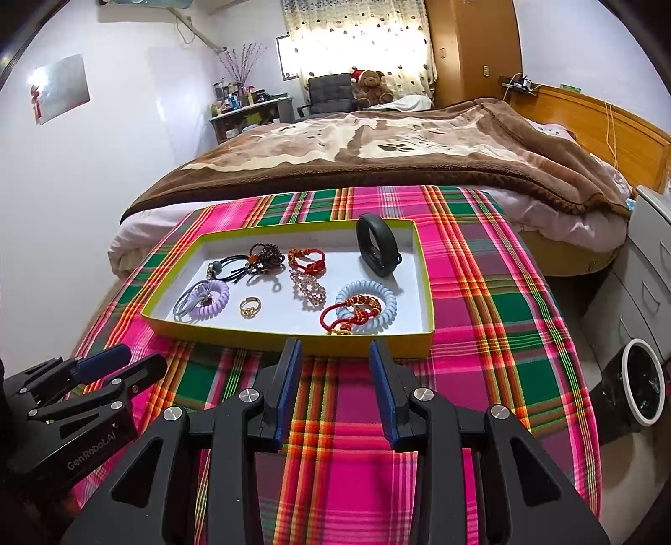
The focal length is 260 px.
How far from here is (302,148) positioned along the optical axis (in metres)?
0.905

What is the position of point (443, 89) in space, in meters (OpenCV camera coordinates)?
(0.973, -1.715, 1.670)

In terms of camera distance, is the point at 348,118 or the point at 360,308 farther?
the point at 348,118

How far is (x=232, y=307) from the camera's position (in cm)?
24.9

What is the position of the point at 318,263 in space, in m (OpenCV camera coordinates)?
(-0.015, -0.018, 0.265)

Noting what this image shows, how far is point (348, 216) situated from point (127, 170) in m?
1.656

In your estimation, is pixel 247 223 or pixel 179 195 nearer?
pixel 247 223

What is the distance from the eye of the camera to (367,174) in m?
0.519

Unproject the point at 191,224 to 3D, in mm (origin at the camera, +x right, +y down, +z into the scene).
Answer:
(-270, -109, 429)

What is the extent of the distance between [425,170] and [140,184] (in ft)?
5.642

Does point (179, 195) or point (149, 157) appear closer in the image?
point (179, 195)

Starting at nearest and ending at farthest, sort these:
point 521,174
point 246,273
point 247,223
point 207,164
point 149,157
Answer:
point 246,273 → point 247,223 → point 521,174 → point 207,164 → point 149,157

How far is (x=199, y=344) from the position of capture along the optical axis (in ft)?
0.725

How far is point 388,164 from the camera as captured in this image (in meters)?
0.519

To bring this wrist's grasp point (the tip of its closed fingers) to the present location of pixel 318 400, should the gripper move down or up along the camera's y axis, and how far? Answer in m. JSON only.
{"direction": "down", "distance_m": 0.049}

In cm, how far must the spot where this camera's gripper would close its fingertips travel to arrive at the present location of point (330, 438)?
7.1

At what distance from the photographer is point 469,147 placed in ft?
2.671

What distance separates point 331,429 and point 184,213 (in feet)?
2.113

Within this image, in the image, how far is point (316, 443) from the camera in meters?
0.148

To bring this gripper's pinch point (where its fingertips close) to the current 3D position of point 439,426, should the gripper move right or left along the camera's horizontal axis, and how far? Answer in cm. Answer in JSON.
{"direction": "right", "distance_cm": 2.9}

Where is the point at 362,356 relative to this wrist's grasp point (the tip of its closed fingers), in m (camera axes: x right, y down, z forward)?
(0.021, 0.021, 0.061)

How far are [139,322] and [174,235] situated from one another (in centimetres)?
21.2

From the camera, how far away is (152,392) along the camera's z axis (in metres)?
0.183

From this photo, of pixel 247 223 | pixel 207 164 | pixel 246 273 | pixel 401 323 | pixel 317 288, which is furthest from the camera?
pixel 207 164

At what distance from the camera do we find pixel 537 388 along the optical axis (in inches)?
5.51

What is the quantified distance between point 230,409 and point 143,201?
0.869 metres

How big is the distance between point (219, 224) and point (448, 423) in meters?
0.438
